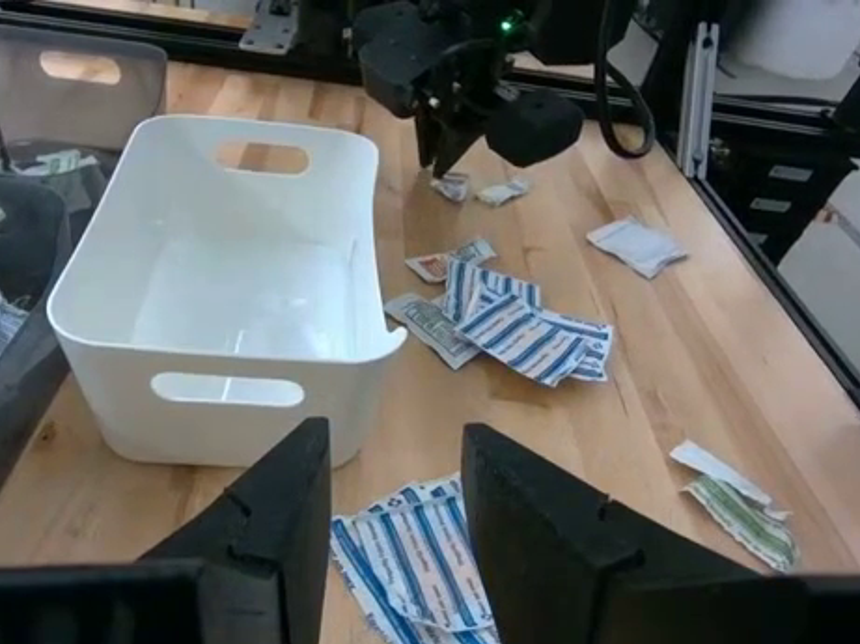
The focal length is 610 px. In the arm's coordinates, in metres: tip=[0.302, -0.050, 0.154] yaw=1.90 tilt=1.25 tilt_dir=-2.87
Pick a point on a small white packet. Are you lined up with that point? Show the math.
Small white packet: at (407, 308)
Spot straight below the gripper: below the picture
Error right in the picture: about 0.047 m
Error up in the picture: about 0.229 m
Picture right, in the arm's axes = (cos(yaw), sin(yaw)) = (cos(1.90), sin(1.90)) = (-0.323, 0.946)
Picture up, in the arm's axes = (-sin(yaw), cos(yaw)) = (-0.946, -0.323)
Move = error right * picture right + error up * picture up = 0.047 * (-0.323, 0.946) + 0.229 * (-0.946, -0.323) = (-0.232, -0.030) m
Target = tip + move = (0.302, -0.050) + (-0.232, -0.030) = (0.070, -0.080) m
Length of the move = sqrt((-0.232)^2 + (-0.030)^2) = 0.234 m
Lined up (within 0.02 m)? 0.234 >= 0.02, so no
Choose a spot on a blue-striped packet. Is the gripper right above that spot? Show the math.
Blue-striped packet: at (536, 346)
Spot straight below the gripper: below the picture
Error right in the picture: about 0.119 m
Error up in the picture: about 0.199 m
Picture right, in the arm's axes = (cos(yaw), sin(yaw)) = (cos(1.90), sin(1.90)) = (-0.323, 0.946)
Picture up, in the arm's axes = (-sin(yaw), cos(yaw)) = (-0.946, -0.323)
Move = error right * picture right + error up * picture up = 0.119 * (-0.323, 0.946) + 0.199 * (-0.946, -0.323) = (-0.227, 0.048) m
Target = tip + move = (0.302, -0.050) + (-0.227, 0.048) = (0.075, -0.002) m
Length of the move = sqrt((-0.227)^2 + 0.048^2) = 0.232 m
Lined up (within 0.02 m)? 0.232 >= 0.02, so no
